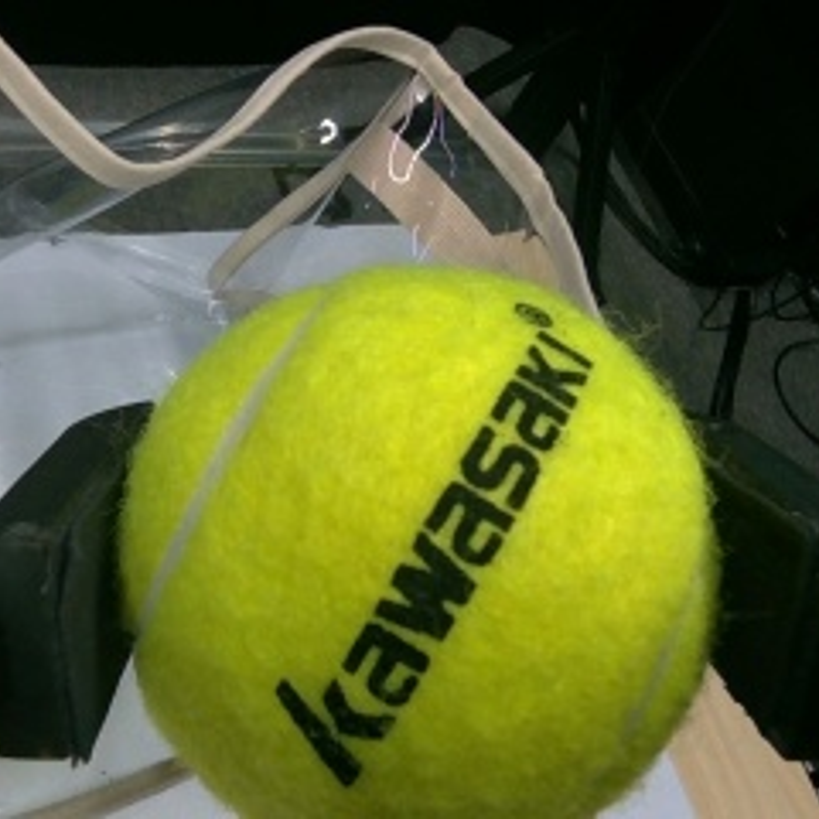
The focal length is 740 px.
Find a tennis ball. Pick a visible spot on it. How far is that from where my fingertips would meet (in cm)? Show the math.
Where the fingertips would meet: at (395, 452), depth ~ 11.2 cm
Tennis ball: at (421, 571), depth ~ 6.3 cm
Ahead = object depth - fingertip depth = 6.3 - 11.2 = -4.9 cm
Right of the fingertips ~ -0.2 cm
Down from the fingertips ~ 0.7 cm
Straight-line distance = sqrt(ahead**2 + right**2 + down**2) = sqrt((-4.9)**2 + (-0.2)**2 + 0.7**2) = 5.0 cm
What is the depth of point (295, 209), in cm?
33.7
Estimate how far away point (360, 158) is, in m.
0.319
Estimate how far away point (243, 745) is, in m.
0.070
